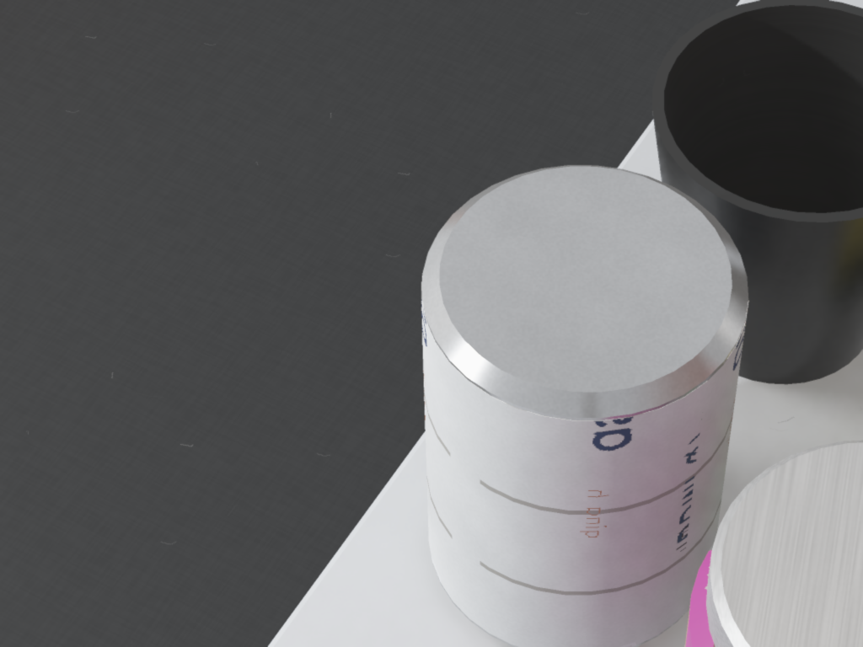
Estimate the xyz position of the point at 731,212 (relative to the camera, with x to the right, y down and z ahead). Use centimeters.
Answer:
(7.4, -2.7, 60.7)

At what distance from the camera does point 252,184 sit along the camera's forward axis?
5.699ft

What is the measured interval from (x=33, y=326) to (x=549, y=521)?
1.134 m

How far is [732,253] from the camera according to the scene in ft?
1.833

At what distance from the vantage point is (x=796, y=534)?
0.493m

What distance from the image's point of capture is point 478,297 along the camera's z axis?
54.9cm

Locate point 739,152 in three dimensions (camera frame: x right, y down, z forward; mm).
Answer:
(85, -47, 677)

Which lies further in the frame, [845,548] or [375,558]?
[375,558]

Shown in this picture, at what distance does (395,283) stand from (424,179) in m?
0.096

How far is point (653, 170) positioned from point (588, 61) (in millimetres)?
1098

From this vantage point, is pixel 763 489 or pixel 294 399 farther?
pixel 294 399

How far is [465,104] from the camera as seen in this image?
1.782m

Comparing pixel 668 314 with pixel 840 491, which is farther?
pixel 668 314

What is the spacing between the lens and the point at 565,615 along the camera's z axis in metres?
0.597

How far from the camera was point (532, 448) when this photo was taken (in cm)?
54.6

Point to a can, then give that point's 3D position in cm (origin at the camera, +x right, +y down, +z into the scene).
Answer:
(578,403), at (3.2, 1.7, 53.3)

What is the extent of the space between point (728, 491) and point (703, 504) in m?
0.066

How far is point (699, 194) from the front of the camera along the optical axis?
61.1 centimetres
